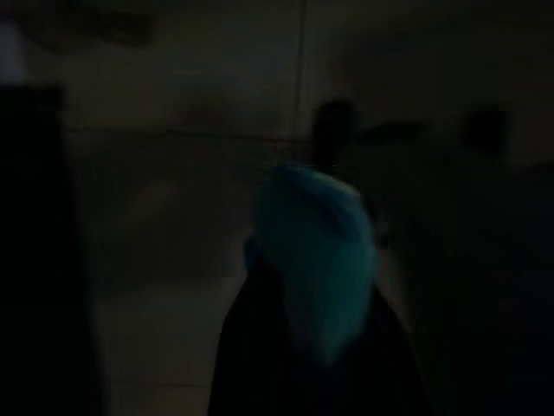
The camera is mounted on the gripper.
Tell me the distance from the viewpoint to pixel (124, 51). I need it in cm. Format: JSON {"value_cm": 54.2}
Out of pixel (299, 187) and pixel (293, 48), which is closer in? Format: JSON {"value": "pixel (299, 187)"}
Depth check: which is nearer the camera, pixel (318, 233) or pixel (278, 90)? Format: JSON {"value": "pixel (318, 233)"}
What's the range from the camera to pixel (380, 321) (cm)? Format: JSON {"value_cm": 7.2}
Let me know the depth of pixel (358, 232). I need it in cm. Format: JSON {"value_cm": 7.0}
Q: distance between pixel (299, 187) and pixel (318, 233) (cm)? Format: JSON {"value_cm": 1.1}
